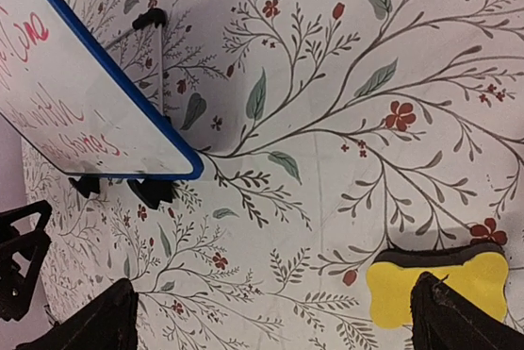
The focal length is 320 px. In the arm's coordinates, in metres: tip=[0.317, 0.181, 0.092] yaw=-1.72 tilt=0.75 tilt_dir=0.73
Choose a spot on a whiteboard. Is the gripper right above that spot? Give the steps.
Whiteboard: at (39, 66)
Going straight down, the gripper lands at: (365, 229)
Gap right in the image ≈ -0.167 m
Gap up in the image ≈ 0.100 m
Image right, in the arm's axes = (cos(yaw), sin(yaw)) = (cos(-1.72), sin(-1.72)) = (-0.149, -0.989)
Image up, in the arm's axes = (-sin(yaw), cos(yaw)) = (0.989, -0.149)
Move = gap right × image right + gap up × image up = -0.167 × (-0.149, -0.989) + 0.100 × (0.989, -0.149) = (0.124, 0.150) m
New position = tip + move = (0.317, 0.181) + (0.124, 0.150) = (0.441, 0.331) m
Distance to move = √(0.124² + 0.150²) = 0.195 m
Lined up (within 0.02 m)? 0.195 ≥ 0.02, so no
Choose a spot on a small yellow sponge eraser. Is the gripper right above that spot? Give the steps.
Small yellow sponge eraser: at (477, 269)
Going straight down, the gripper lands at: (365, 229)
Gap right in the image ≈ 0.062 m
Gap up in the image ≈ -0.009 m
Image right, in the arm's axes = (cos(yaw), sin(yaw)) = (cos(-1.72), sin(-1.72)) = (-0.149, -0.989)
Image up, in the arm's axes = (-sin(yaw), cos(yaw)) = (0.989, -0.149)
Move = gap right × image right + gap up × image up = 0.062 × (-0.149, -0.989) + (-0.009) × (0.989, -0.149) = (-0.018, -0.060) m
New position = tip + move = (0.317, 0.181) + (-0.018, -0.060) = (0.299, 0.121) m
Distance to move = √((-0.018)² + (-0.060)²) = 0.063 m
Lined up (within 0.02 m)? 0.063 ≥ 0.02, so no
